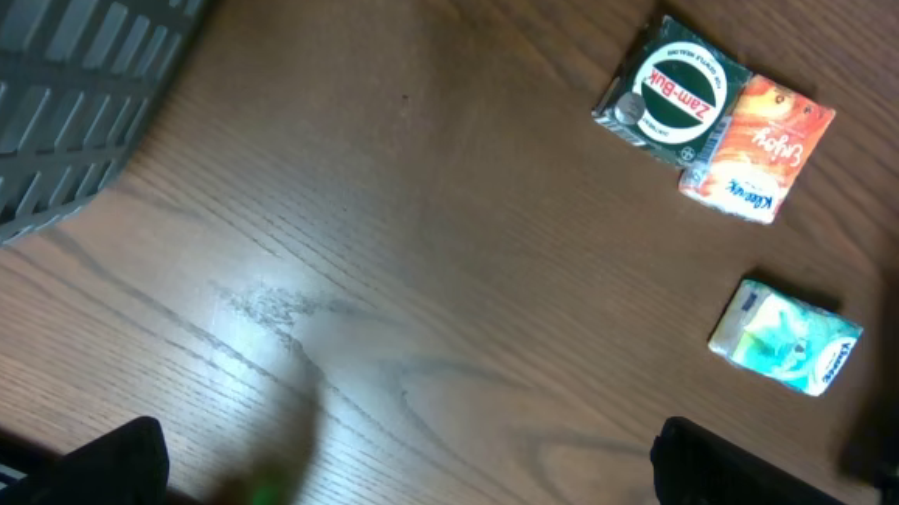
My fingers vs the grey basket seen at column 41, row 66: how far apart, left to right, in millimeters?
left by 121
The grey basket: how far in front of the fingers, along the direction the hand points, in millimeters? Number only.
108
